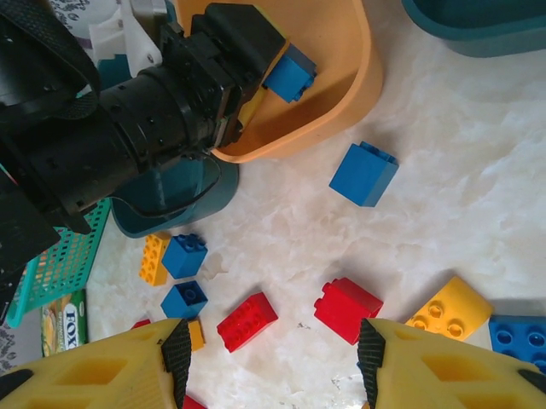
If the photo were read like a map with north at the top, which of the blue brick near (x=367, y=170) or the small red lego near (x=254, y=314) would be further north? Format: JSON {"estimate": "the blue brick"}
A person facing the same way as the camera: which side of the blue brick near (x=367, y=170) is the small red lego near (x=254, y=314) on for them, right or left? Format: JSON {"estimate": "left"}
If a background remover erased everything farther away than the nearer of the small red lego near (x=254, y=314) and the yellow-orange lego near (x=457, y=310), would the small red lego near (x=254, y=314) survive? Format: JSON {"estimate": "no"}
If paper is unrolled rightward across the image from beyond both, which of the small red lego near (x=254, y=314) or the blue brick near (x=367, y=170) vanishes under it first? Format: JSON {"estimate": "the small red lego"}
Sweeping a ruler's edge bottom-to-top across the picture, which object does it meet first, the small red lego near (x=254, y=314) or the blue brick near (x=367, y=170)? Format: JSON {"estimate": "the small red lego"}
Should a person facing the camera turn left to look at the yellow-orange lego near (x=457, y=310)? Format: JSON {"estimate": "yes"}
